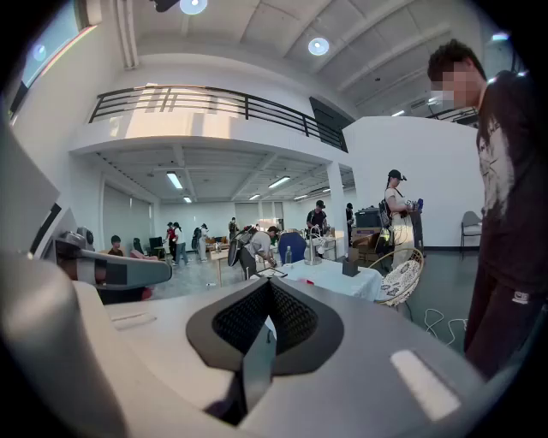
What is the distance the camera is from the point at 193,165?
2732 mm

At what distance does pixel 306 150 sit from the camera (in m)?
2.449

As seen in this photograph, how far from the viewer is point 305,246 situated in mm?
1844

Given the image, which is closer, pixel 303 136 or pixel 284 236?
pixel 284 236

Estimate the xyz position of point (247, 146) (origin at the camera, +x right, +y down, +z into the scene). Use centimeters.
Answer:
(-44.4, -117.6, 202.2)

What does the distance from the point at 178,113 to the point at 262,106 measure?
5.328 feet

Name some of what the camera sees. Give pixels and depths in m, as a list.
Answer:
- table (335, 280): 0.674 m

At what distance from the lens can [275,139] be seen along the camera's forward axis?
2.111 m

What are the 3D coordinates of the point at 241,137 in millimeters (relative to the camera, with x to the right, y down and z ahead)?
(-493, -1241, 1830)

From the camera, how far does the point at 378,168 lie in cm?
257.1

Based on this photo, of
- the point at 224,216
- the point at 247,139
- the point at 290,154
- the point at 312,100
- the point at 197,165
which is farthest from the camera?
the point at 224,216

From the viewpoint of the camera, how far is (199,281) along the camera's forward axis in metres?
2.702

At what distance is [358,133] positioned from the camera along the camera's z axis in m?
2.859

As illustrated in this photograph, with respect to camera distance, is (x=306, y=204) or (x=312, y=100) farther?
(x=306, y=204)

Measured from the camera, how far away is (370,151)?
2.686 metres

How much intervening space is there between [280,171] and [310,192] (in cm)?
202.5

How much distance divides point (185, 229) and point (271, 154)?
4.871m

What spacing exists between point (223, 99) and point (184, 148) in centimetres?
118.4
